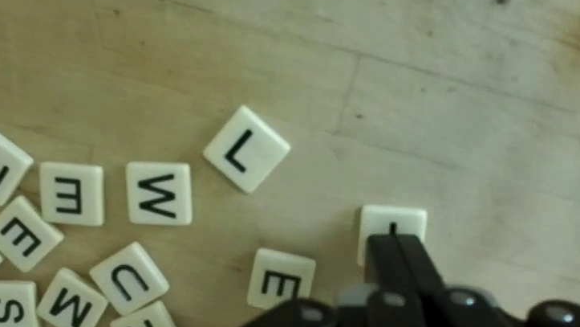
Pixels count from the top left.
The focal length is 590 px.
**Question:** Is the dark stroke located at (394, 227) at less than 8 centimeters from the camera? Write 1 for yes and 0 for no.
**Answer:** 0

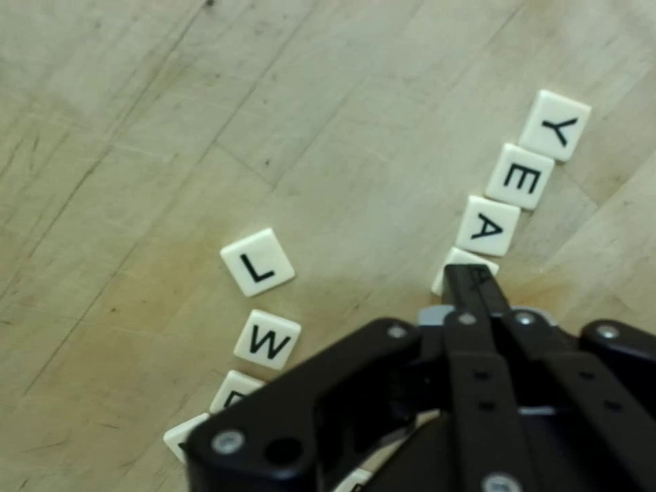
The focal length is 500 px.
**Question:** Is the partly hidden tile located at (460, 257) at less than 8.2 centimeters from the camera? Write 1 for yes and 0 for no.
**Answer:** 0

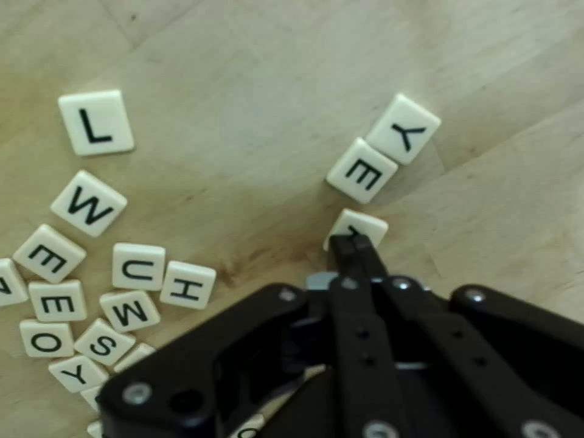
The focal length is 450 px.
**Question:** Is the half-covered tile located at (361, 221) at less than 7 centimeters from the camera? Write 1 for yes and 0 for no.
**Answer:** 0

